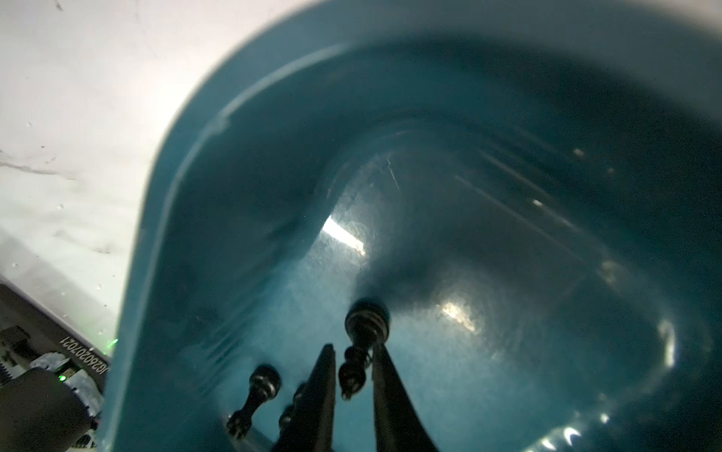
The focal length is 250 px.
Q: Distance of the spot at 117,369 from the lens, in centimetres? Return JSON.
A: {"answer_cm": 6.1}
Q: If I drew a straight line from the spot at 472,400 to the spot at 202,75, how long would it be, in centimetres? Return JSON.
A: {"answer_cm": 17.5}
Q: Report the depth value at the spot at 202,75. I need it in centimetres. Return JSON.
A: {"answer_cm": 10.4}
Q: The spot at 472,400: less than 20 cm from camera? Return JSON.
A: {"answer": true}
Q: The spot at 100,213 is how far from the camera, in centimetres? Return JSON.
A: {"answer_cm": 14.7}
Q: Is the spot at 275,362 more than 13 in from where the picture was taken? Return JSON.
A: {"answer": false}
